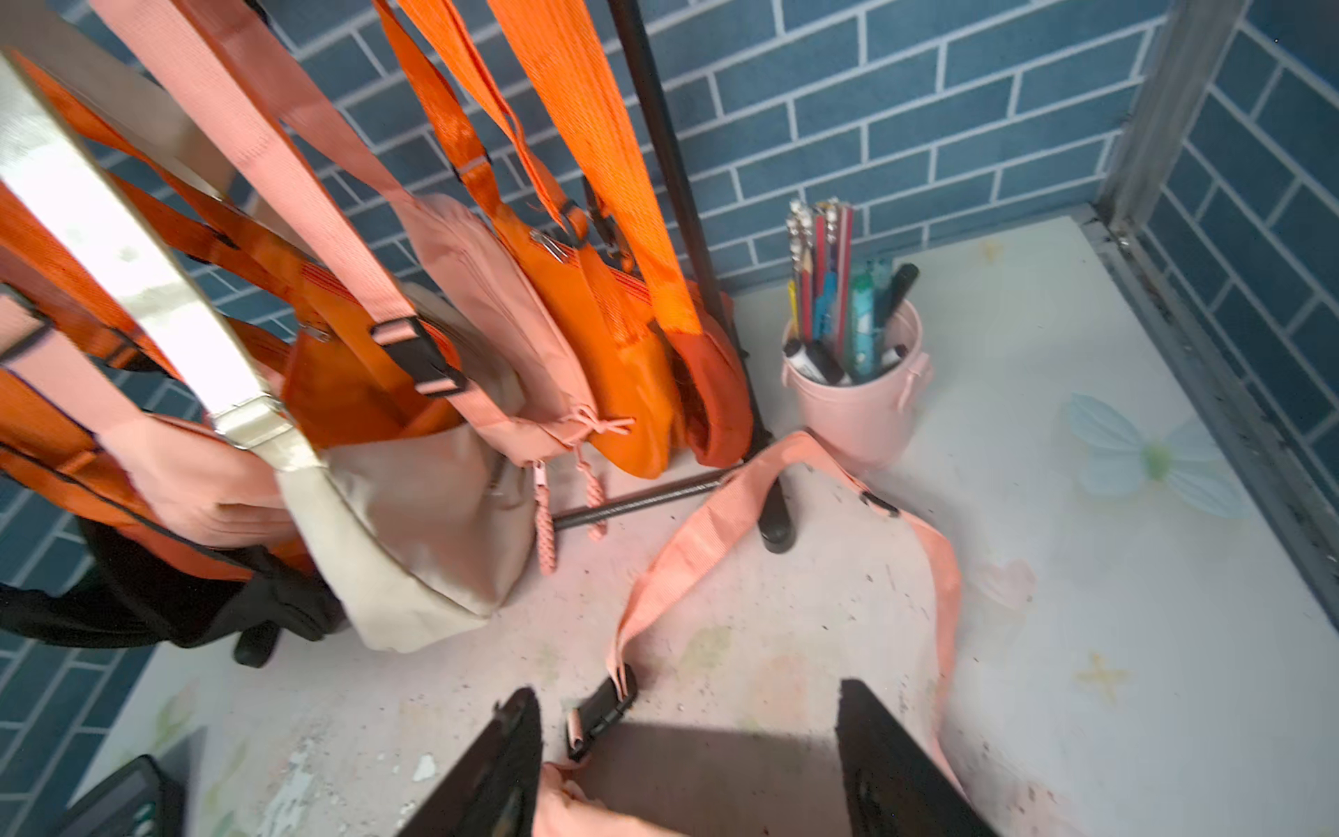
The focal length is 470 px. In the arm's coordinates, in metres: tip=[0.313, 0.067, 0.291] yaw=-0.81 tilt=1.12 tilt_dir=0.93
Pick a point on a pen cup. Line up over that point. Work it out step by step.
Pen cup: at (858, 420)
Going straight down, the gripper lands at: (818, 770)
Gap right in the image ≈ 0.069 m
Gap up in the image ≈ 0.198 m
Image right, in the arm's axes = (cos(yaw), sin(yaw)) = (cos(-0.81), sin(-0.81)) = (0.689, -0.724)
Image up, in the arm's axes = (-sin(yaw), cos(yaw)) = (0.724, 0.689)
Move = gap right × image right + gap up × image up = 0.069 × (0.689, -0.724) + 0.198 × (0.724, 0.689) = (0.191, 0.086) m
Goal = tip + move = (0.313, 0.067) + (0.191, 0.086) = (0.504, 0.153) m
Length of the move = √(0.191² + 0.086²) = 0.209 m
Lined up to begin with (within 0.02 m)? 0.209 ≥ 0.02, so no
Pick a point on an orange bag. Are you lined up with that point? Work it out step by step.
Orange bag: at (616, 344)
Going straight down, the gripper lands at: (818, 770)
Gap right in the image ≈ -0.072 m
Gap up in the image ≈ 0.203 m
Image right, in the arm's axes = (cos(yaw), sin(yaw)) = (cos(-0.81), sin(-0.81)) = (0.689, -0.724)
Image up, in the arm's axes = (-sin(yaw), cos(yaw)) = (0.724, 0.689)
Move = gap right × image right + gap up × image up = -0.072 × (0.689, -0.724) + 0.203 × (0.724, 0.689) = (0.097, 0.192) m
Goal = tip + move = (0.313, 0.067) + (0.097, 0.192) = (0.410, 0.259) m
Length of the move = √(0.097² + 0.192²) = 0.215 m
Lined up (within 0.02 m)? 0.215 ≥ 0.02, so no
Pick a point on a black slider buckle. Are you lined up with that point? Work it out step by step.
Black slider buckle: at (402, 335)
Going straight down, the gripper lands at: (818, 770)
Gap right in the image ≈ -0.221 m
Gap up in the image ≈ 0.225 m
Image right, in the arm's axes = (cos(yaw), sin(yaw)) = (cos(-0.81), sin(-0.81)) = (0.689, -0.724)
Image up, in the arm's axes = (-sin(yaw), cos(yaw)) = (0.724, 0.689)
Move = gap right × image right + gap up × image up = -0.221 × (0.689, -0.724) + 0.225 × (0.724, 0.689) = (0.011, 0.315) m
Goal = tip + move = (0.313, 0.067) + (0.011, 0.315) = (0.324, 0.382) m
Length of the move = √(0.011² + 0.315²) = 0.315 m
Lined up (within 0.02 m)? 0.315 ≥ 0.02, so no
